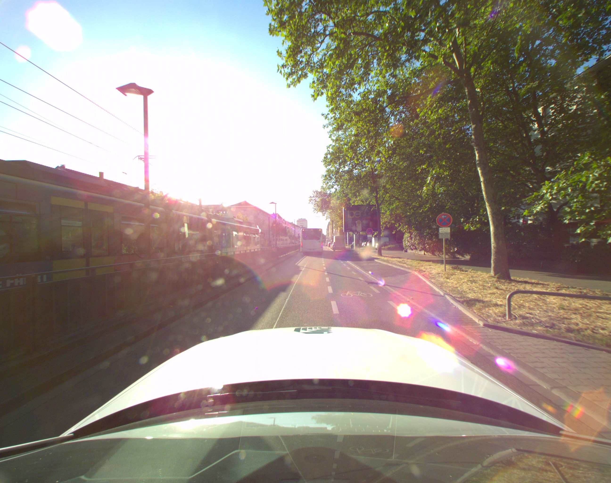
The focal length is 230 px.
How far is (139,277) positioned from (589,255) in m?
16.2

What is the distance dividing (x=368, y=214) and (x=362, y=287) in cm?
1828

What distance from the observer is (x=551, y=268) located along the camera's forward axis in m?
11.1

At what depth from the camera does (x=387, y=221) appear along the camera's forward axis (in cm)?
2497

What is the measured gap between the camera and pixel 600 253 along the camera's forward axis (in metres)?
10.6

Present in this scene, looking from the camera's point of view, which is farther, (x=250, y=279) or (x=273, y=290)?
(x=250, y=279)

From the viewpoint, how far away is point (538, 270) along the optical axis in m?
10.9

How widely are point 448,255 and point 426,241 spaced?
10.5 feet

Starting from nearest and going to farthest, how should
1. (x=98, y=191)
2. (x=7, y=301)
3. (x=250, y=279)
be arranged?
1. (x=7, y=301)
2. (x=98, y=191)
3. (x=250, y=279)

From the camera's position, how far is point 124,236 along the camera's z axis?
7.09 m

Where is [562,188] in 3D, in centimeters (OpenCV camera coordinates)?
(665, -135, 602)

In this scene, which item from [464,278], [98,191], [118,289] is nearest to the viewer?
[118,289]

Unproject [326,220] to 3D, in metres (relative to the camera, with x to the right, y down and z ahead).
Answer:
(5.32, -6.14, 72.34)

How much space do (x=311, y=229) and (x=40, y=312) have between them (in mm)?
23266

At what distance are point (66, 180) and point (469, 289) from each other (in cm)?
1096

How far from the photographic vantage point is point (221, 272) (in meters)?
7.94

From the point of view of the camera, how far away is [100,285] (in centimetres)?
353

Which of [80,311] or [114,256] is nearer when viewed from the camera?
[80,311]

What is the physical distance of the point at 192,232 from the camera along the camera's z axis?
10.9 metres

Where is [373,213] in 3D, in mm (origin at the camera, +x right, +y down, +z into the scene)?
(6866, -2870, 24682)

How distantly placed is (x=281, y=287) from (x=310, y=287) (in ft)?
3.16

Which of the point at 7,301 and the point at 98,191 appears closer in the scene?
the point at 7,301

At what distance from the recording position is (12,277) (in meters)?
2.55
